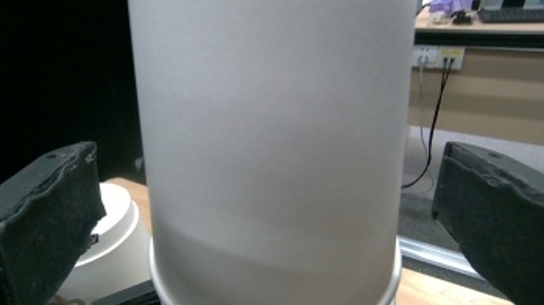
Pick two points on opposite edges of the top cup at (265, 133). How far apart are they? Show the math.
Real span ≈ 6.4 cm
Edges: (142, 133), (404, 133)
Span in pixels = 404 − 142 = 262 px
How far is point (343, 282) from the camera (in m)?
0.083
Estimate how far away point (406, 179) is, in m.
1.663
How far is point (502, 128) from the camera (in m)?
1.280
